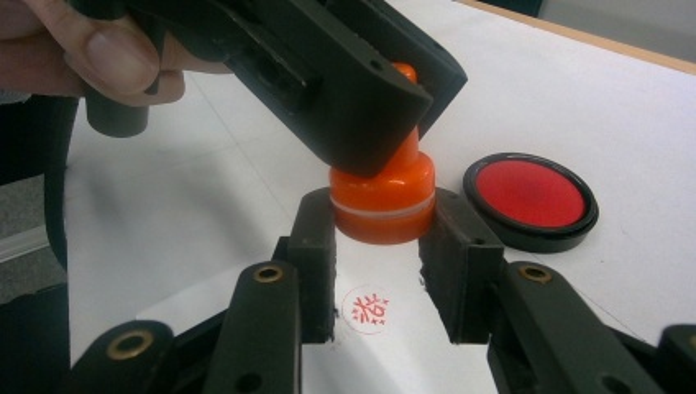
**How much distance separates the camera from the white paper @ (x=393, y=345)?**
Looks like 14.4 cm.

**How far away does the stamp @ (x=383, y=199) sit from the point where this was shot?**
Roughly 8.2 cm.

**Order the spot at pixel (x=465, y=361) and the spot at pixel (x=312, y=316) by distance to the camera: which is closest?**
The spot at pixel (x=312, y=316) is in front.

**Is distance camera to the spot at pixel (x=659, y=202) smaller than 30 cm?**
yes

